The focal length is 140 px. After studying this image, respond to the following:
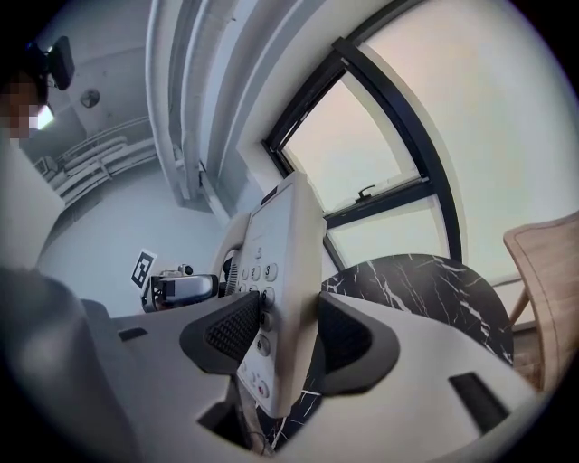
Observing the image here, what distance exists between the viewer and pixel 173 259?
1.339 metres

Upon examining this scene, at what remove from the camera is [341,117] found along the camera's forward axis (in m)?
0.670

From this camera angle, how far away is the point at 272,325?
85 millimetres

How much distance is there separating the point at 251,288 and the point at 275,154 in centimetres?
121.7

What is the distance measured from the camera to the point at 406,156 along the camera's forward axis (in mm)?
559

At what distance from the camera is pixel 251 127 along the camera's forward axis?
82.7 cm

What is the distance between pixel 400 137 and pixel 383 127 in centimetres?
10.8

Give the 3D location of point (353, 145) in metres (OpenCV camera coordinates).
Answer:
(0.391, -0.524, 0.730)

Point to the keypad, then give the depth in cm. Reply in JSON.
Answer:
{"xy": [256, 270], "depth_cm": 11.3}

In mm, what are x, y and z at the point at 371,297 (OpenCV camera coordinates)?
(297, 252, 430)

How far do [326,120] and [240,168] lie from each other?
2.523 feet

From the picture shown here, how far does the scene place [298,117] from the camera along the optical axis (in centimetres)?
78.8

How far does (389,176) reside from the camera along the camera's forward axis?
0.684 meters

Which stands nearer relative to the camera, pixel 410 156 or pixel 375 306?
pixel 375 306

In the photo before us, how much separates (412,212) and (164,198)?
2545 millimetres

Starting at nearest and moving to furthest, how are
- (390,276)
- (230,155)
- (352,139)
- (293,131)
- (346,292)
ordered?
(390,276)
(346,292)
(352,139)
(293,131)
(230,155)

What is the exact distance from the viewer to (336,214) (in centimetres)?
102.2

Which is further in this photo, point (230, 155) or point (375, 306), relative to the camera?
point (230, 155)
